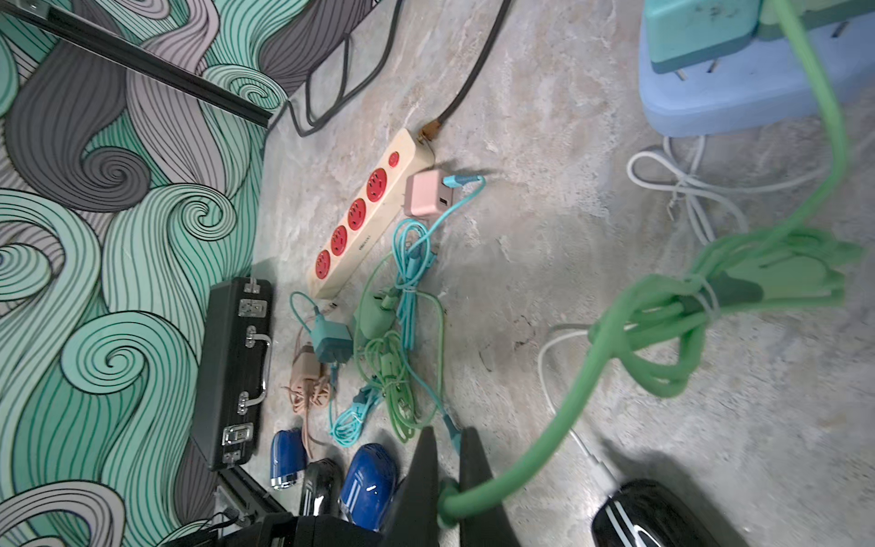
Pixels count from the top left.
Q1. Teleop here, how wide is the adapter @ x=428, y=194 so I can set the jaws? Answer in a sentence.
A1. The estimated width of the adapter @ x=428, y=194 is 2.0 in.

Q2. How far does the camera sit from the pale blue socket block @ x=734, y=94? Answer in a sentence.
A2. The range from the camera to the pale blue socket block @ x=734, y=94 is 6.2 in.

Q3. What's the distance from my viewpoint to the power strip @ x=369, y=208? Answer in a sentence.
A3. From where the picture was taken, the power strip @ x=369, y=208 is about 14.1 in away.

